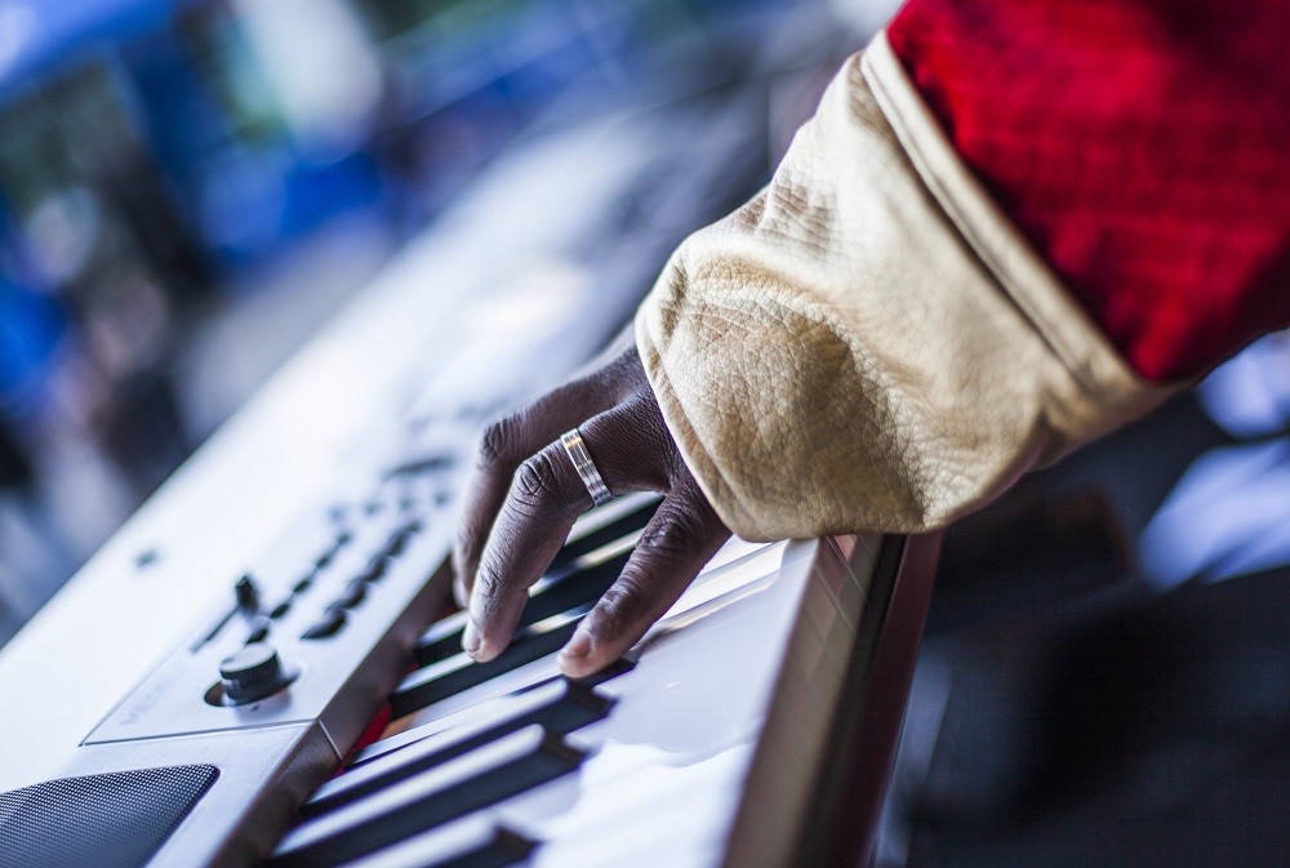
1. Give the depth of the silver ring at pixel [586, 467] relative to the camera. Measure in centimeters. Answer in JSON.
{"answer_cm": 43.0}
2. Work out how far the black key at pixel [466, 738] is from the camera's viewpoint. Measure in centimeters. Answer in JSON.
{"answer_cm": 37.1}
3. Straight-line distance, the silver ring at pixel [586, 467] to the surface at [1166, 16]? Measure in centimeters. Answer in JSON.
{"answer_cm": 19.6}
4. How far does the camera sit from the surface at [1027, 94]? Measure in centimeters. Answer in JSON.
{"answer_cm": 33.8}
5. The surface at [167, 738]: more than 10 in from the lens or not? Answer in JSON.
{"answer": true}
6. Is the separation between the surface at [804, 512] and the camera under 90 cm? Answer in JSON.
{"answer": true}
